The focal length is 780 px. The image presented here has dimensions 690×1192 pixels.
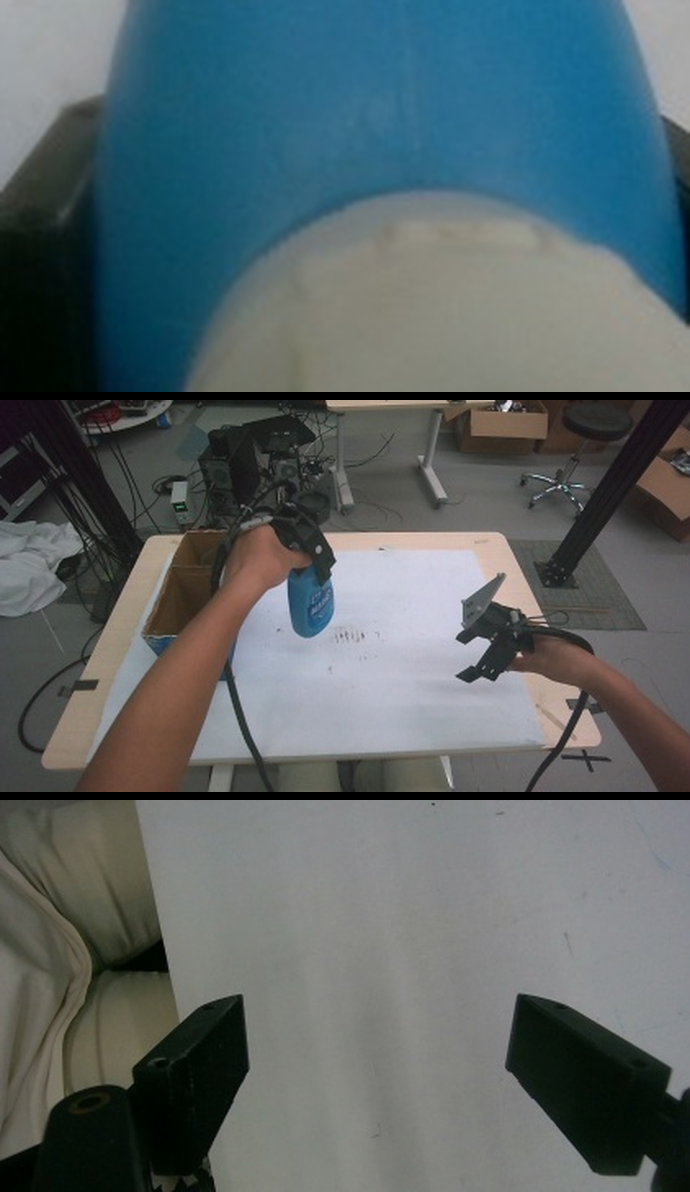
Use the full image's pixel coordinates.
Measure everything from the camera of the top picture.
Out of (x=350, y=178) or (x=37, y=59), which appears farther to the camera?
(x=37, y=59)

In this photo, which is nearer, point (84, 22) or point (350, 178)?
point (350, 178)

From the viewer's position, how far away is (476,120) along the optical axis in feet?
0.240

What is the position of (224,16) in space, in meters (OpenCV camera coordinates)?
(-0.012, -0.018, 0.078)

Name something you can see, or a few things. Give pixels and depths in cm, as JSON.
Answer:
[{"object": "blue bottle", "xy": [382, 105], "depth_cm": 7.2}]

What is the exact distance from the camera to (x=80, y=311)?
79 millimetres

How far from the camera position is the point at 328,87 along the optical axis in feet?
0.239

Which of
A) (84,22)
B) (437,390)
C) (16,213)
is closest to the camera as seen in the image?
(437,390)

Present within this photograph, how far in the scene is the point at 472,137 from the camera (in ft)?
0.238

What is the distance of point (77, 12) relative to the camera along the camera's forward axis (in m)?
0.309

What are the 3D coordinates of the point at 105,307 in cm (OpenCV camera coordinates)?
(-2.5, 1.1, 8.0)

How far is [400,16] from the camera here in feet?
0.249

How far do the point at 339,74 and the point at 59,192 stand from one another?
32 mm

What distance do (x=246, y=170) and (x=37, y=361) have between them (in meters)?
0.029

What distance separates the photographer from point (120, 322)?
78mm

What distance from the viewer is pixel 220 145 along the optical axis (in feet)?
0.242
